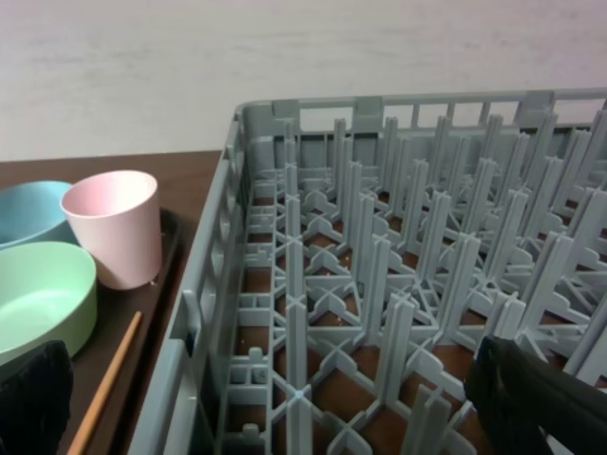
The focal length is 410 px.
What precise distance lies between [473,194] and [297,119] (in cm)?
21.4

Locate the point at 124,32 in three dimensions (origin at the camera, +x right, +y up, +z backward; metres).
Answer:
(-0.231, 0.253, -0.507)

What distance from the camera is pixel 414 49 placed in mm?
551

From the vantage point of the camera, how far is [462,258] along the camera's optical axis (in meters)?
0.263

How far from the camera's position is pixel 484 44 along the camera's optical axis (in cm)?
55.5

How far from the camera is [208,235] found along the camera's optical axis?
24.2 cm

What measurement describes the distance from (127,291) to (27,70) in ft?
1.288

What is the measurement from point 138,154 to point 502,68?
0.524 m

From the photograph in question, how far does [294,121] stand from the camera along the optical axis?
0.478 meters

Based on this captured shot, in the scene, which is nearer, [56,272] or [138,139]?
[56,272]

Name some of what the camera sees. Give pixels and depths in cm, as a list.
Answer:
- pale wall (244, 63): 54.1 cm

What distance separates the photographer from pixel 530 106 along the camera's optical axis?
1.508ft

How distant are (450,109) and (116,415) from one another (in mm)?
427

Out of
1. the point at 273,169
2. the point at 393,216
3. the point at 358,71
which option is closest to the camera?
the point at 393,216

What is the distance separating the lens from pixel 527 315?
0.940 ft

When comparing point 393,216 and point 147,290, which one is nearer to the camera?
point 147,290

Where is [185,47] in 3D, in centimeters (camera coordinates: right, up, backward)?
(-15.6, 23.7, -52.4)

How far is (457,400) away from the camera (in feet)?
0.843
